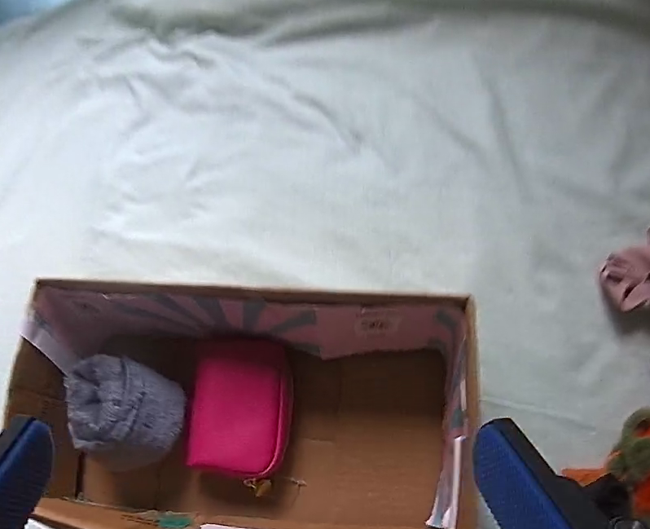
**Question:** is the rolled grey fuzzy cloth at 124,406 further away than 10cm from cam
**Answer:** yes

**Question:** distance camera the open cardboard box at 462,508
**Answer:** about 25.3cm

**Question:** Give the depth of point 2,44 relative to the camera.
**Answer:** about 66.0cm

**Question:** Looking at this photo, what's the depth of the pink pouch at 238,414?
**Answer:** about 33.8cm

